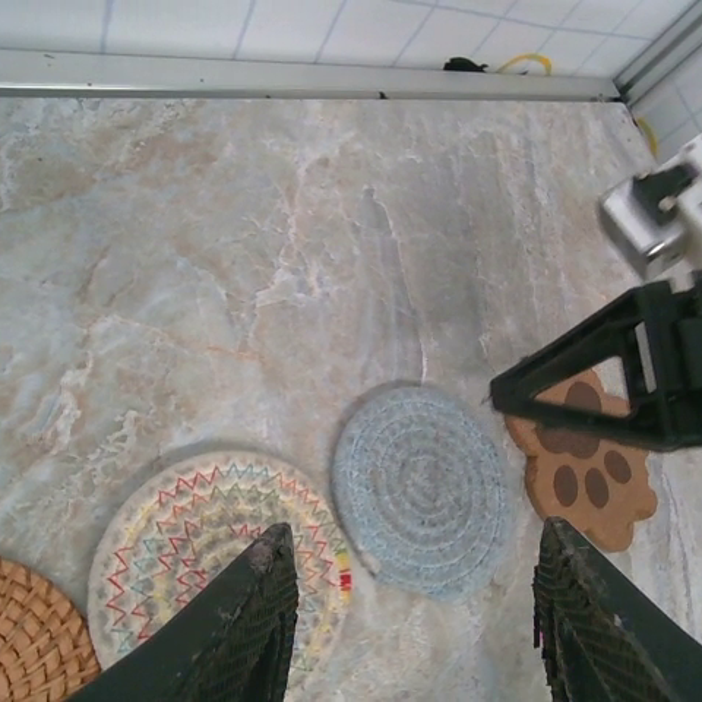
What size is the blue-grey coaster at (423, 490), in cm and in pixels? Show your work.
Physical size ~ 10.6 cm
Edge pixels: (389, 584), (453, 394)
Apparent size = sqrt((453 - 389)**2 + (584 - 394)**2) = 200 px
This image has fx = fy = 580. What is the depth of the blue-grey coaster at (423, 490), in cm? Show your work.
Distance = focal length * physical size / apparent size = 580 * 10.6 / 200 = 30.7 cm
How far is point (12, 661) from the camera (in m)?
0.19
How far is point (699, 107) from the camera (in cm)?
59.3
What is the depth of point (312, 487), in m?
0.26
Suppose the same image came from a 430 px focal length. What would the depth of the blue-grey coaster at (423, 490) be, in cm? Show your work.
Distance = focal length * physical size / apparent size = 430 * 10.6 / 200 = 22.8 cm
